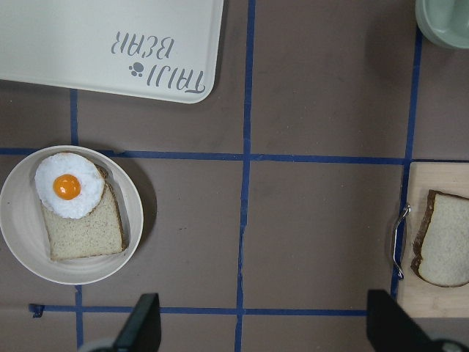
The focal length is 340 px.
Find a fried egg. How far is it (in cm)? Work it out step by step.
Pixel: (69, 181)
Endpoints: (39, 165), (97, 204)
Size in the image = √((97 - 39)² + (204 - 165)²) = 70 px
Actual size ≈ 9.4 cm
Depth = focal length · actual size / size in the image = 340 · 9.4 / 70 = 45.7 cm
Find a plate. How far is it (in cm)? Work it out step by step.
Pixel: (22, 220)
Endpoints: (71, 146), (71, 284)
Size in the image = 284 - 146 = 138 px
Actual size ≈ 19.7 cm
Depth = focal length · actual size / size in the image = 340 · 19.7 / 138 = 48.5 cm
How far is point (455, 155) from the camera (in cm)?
50.3
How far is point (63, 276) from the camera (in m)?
0.49
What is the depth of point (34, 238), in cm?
49.4
